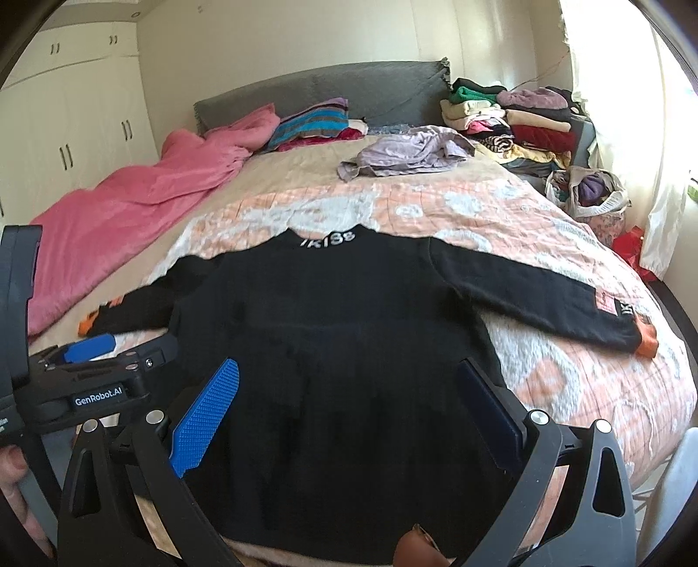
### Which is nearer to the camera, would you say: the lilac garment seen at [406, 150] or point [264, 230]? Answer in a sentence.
Point [264, 230] is nearer.

